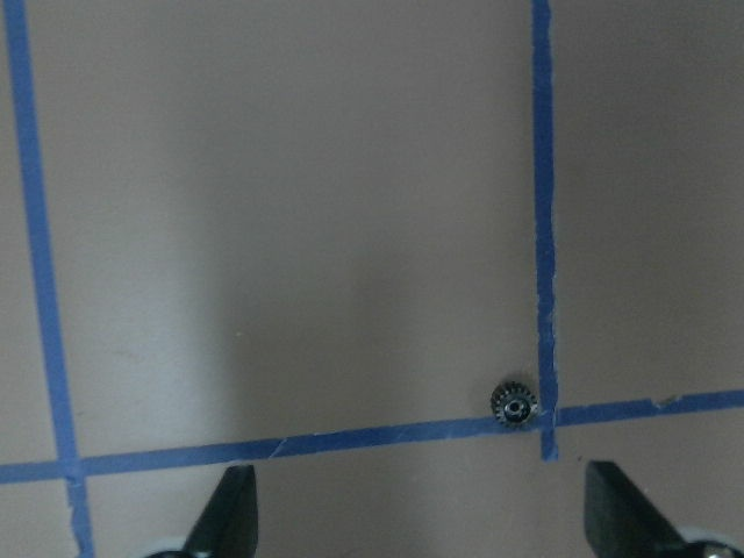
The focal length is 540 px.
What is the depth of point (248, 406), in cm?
26.6
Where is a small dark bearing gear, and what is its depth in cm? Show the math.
Pixel: (513, 401)
Edge pixels: (496, 387), (528, 420)
Size in the image = √((528 − 496)² + (420 − 387)²) = 46 px
Physical size ≈ 2.4 cm
Depth = focal length × physical size ÷ size in the image = 540 × 2.4 ÷ 46 = 28.2 cm
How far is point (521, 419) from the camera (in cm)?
27.5
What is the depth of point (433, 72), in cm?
24.4
